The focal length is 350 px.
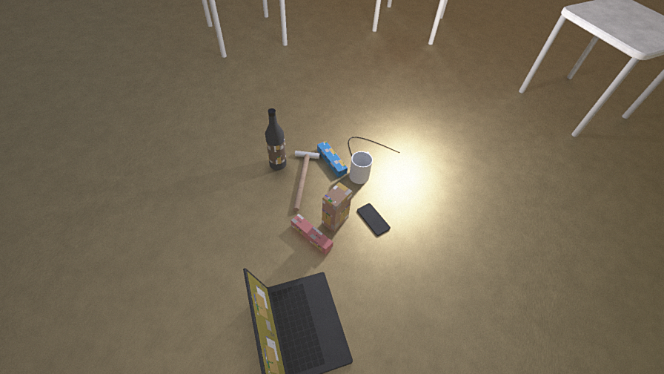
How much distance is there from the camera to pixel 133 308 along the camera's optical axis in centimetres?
114.2

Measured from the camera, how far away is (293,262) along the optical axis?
1.27 metres

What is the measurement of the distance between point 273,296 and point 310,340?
0.617 ft

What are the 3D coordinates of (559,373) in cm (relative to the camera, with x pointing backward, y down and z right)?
(-107.6, 57.7, 70.3)

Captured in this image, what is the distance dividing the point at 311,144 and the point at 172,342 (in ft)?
3.19

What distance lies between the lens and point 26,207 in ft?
4.47

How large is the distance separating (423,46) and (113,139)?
6.049 feet

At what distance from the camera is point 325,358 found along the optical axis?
3.491ft

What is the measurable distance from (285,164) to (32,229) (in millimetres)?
981

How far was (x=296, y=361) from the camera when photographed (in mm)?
1053

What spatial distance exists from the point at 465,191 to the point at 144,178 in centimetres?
137.4

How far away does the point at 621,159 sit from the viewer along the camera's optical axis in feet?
5.48

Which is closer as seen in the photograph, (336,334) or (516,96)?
(336,334)

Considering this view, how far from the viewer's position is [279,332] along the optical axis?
1.10 metres

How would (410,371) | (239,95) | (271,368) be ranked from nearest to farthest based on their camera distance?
(271,368) → (410,371) → (239,95)

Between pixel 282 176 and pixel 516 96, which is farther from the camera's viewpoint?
pixel 516 96

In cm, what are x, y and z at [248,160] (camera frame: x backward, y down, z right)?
(-156.2, -11.8, -37.4)

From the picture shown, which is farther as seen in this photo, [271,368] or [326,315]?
[326,315]

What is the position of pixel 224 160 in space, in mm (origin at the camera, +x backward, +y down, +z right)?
(-1556, -118, -479)

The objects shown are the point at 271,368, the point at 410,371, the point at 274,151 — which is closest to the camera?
the point at 271,368

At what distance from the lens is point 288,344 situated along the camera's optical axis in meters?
1.08

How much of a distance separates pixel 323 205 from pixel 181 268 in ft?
1.80

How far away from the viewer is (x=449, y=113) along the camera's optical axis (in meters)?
1.82
